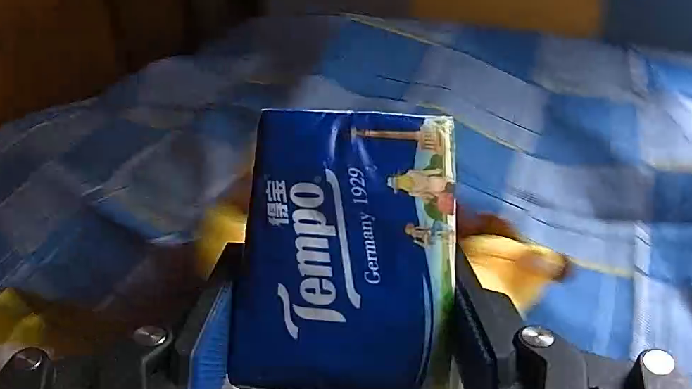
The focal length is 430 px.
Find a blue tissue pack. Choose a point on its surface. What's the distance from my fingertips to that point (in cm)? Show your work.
Where the fingertips would meet: pixel (345, 255), depth ≈ 12.9 cm
Blue tissue pack: pixel (345, 278), depth ≈ 9.6 cm
Forward = object depth - fingertip depth = 9.6 - 12.9 = -3.3 cm
Right of the fingertips ≈ 0.0 cm
Down from the fingertips ≈ -0.4 cm
Total distance = sqrt(forward^2 + right^2 + down^2) = sqrt((-3.3)^2 + 0.0^2 + (-0.4)^2) = 3.3 cm
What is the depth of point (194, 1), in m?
1.461
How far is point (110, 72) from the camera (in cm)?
117.3
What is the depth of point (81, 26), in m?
1.038
